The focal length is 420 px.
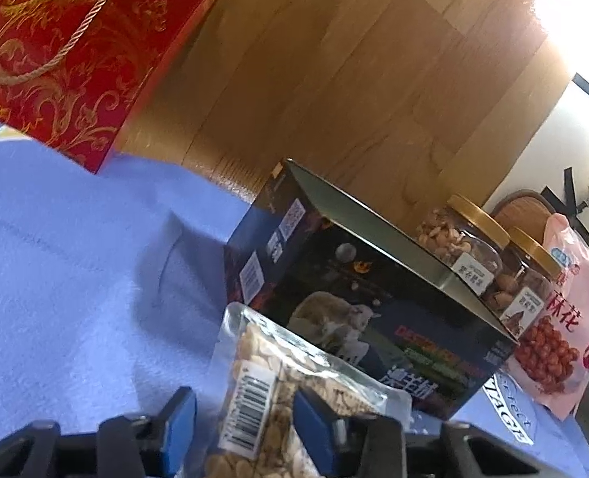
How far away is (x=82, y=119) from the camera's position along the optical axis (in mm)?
278

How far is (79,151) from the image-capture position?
288mm

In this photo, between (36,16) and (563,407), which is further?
(563,407)

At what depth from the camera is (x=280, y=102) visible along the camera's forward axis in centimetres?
43.3

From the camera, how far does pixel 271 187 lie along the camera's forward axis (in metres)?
0.293

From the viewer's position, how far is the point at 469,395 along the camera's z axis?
293 mm

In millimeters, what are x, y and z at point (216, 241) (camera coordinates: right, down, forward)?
(-59, 1, 315)

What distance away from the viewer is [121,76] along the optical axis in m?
0.271

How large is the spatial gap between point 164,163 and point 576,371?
2.004 ft

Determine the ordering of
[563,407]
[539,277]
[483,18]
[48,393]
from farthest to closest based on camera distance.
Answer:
[563,407] > [539,277] > [483,18] > [48,393]

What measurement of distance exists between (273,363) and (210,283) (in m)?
0.107

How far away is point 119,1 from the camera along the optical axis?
0.246 meters

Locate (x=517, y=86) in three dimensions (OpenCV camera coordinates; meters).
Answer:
(0.283, -0.201, 0.454)

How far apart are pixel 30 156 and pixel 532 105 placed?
55.5 cm

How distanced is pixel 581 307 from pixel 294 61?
49.6cm

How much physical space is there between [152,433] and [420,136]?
0.457 meters

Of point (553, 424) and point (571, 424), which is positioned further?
point (571, 424)

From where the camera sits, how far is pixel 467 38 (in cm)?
41.7

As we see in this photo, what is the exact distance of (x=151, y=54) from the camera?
0.270 meters

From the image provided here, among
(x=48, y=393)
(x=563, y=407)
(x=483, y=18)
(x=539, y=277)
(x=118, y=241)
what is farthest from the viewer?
(x=563, y=407)

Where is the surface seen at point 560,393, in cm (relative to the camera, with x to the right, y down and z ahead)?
(41.5, 21.5, 51.7)

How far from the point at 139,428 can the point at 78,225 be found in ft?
0.531
